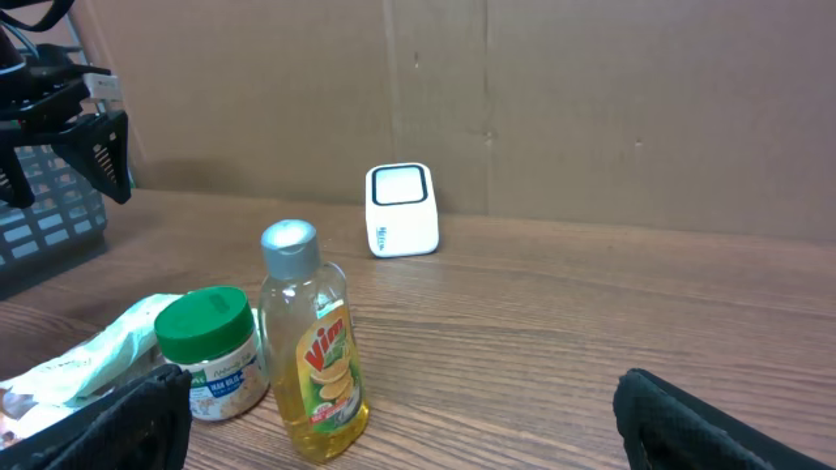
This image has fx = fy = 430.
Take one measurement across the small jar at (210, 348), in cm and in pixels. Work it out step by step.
Real size ≈ 10.1 cm
Edges: (194, 291), (230, 417)
Size in the image = √((230 − 194)² + (417 − 291)²) = 131 px
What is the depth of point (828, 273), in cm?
44.0
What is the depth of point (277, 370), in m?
0.260
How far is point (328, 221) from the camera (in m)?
0.673
